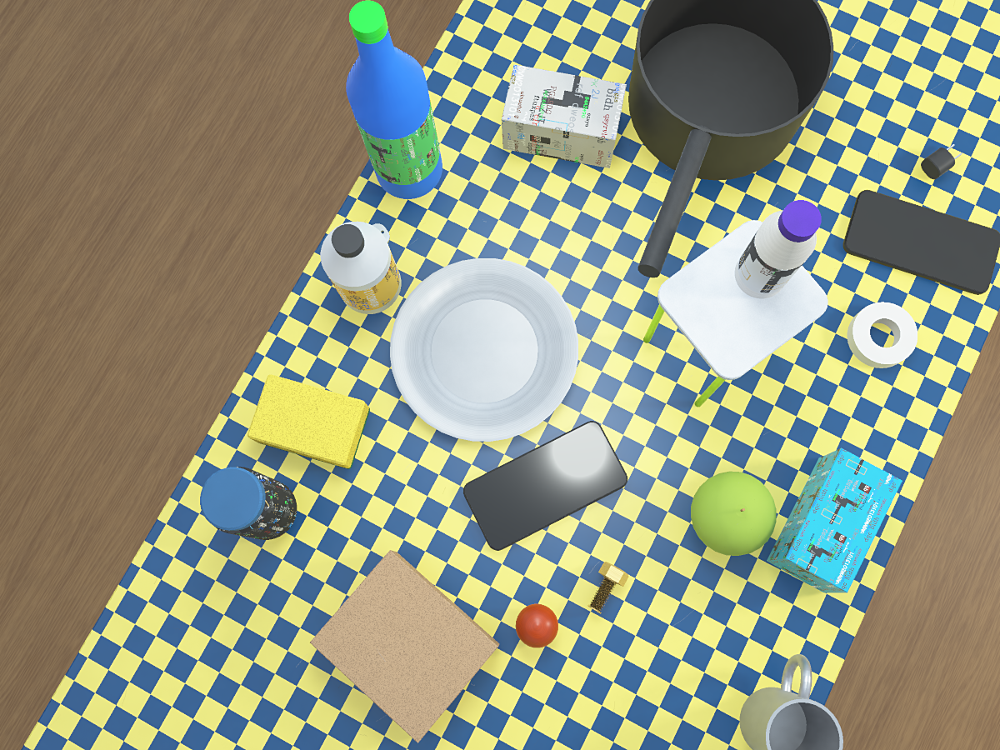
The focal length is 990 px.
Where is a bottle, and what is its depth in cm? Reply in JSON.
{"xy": [778, 249], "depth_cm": 79.1}
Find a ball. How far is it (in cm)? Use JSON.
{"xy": [537, 626], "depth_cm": 96.6}
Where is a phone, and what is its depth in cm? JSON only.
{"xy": [922, 242], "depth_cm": 107.5}
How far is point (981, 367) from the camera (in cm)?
171.2
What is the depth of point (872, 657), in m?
1.62
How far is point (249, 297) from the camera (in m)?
1.77
